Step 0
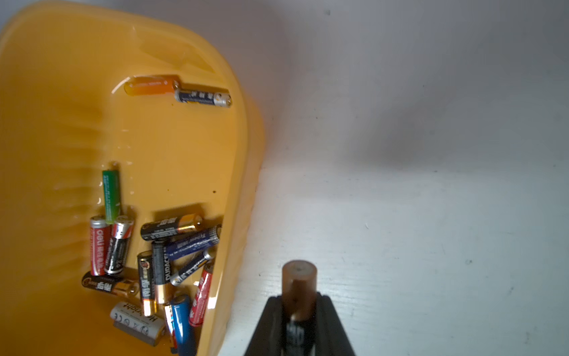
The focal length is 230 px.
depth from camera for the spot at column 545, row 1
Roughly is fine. Around 0.13 meters.
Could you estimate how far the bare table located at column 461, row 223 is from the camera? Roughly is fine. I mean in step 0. 0.15 meters or so.
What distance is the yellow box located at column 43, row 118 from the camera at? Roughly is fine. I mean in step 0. I'd estimate 0.16 meters.
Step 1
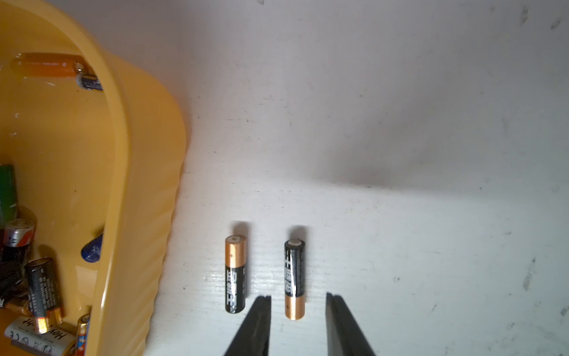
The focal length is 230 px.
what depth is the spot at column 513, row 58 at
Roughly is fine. 0.12 meters.
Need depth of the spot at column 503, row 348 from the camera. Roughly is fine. Close to 0.15 meters.
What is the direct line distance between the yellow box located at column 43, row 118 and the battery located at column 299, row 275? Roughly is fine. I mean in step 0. About 0.20 meters.
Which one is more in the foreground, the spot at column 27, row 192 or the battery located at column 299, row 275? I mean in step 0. The battery located at column 299, row 275 is nearer the lens.
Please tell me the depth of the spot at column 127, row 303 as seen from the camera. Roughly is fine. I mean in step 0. Its depth is about 0.20 meters.
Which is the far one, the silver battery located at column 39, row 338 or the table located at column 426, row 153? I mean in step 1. The silver battery sits farther back.
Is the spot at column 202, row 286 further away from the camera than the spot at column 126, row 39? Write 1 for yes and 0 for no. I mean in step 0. 1
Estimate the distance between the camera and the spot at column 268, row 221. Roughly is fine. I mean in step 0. I'd estimate 0.18 meters.
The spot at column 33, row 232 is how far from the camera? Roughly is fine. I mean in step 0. Looks like 0.17 meters.
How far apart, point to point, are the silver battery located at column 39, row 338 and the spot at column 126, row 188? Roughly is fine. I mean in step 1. Around 0.18 meters, point to point.
